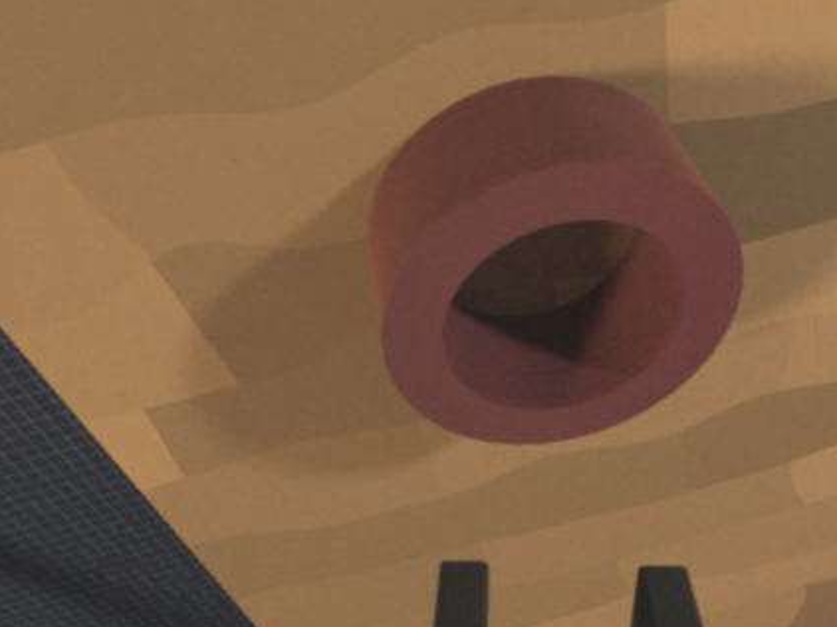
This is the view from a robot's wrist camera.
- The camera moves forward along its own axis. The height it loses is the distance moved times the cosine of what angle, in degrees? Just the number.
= 41
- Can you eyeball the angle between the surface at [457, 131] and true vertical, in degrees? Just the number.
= 0
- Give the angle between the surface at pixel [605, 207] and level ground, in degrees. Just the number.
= 0
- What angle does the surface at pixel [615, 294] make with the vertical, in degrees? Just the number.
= 0
